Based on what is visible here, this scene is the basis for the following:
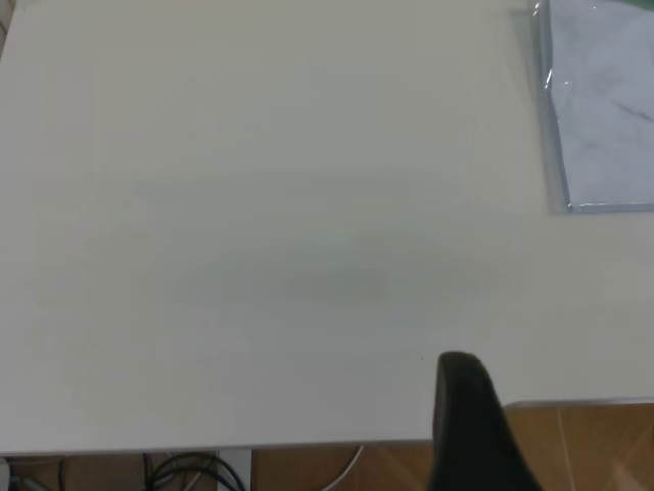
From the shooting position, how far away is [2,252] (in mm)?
483

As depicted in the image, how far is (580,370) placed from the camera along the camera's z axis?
44.3 cm

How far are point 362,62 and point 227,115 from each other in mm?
128

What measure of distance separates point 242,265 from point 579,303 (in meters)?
0.253

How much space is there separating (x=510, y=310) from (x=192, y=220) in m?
0.253

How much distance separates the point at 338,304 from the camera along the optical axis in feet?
1.527

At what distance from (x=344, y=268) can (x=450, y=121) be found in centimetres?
16.2

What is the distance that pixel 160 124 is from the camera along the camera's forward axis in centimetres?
53.2

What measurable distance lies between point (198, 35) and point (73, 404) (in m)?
0.336

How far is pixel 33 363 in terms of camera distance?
0.447 meters

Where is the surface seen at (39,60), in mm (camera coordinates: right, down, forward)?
(-260, -170, 558)

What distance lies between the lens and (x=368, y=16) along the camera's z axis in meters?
0.579

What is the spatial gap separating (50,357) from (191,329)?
0.327 feet

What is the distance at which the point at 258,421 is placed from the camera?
16.90 inches

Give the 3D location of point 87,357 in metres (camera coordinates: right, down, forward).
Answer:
(-0.175, 0.074, 0.449)

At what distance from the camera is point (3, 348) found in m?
0.452

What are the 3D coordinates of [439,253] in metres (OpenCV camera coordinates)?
(0.082, 0.000, 0.482)

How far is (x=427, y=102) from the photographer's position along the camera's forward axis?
53.9cm
